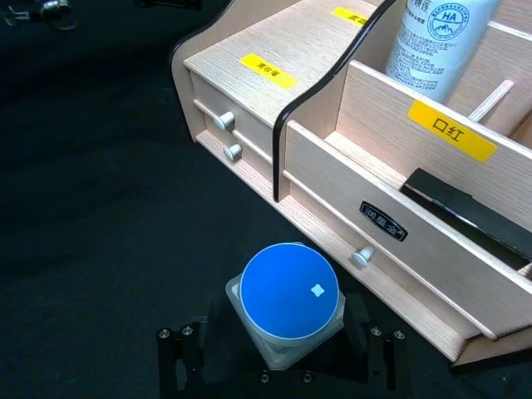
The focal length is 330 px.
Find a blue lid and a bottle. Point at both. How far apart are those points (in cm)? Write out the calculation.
Blue lid: pixel (288, 284), depth: about 18.0 cm
Bottle: pixel (440, 33), depth: about 16.9 cm
Difference across the image: about 15.5 cm
Depth difference = 18.0 - 16.9 = 1.1 cm
Distance = sqrt(difference across the image^2 + depth difference^2) = sqrt(15.5^2 + 1.1^2) = 15.5 cm
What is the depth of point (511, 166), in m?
0.168
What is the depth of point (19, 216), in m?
0.276
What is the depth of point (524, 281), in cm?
14.0
